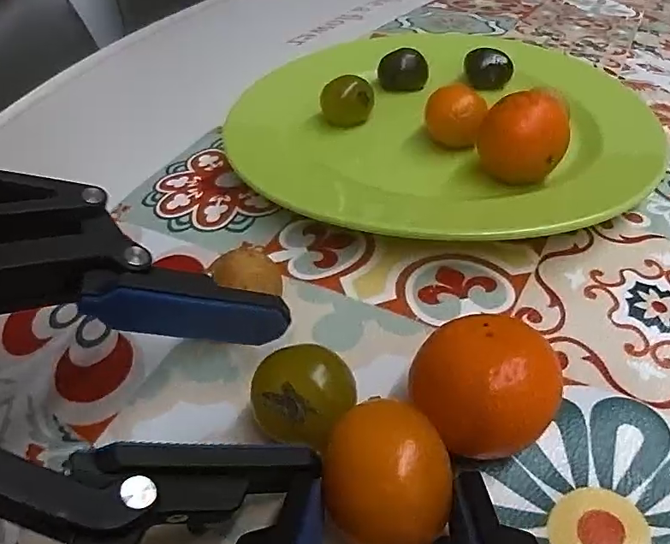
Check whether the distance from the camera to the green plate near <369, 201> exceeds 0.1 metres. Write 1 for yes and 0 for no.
1
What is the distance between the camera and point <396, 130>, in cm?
Roughly 26.3 centimetres.
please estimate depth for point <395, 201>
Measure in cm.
20.3 centimetres.
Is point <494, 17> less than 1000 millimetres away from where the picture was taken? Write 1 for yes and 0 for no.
1
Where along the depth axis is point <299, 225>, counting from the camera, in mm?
It's roughly 220 millimetres from the lens.
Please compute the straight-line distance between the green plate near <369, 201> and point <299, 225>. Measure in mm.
Roughly 34 millimetres in a straight line.
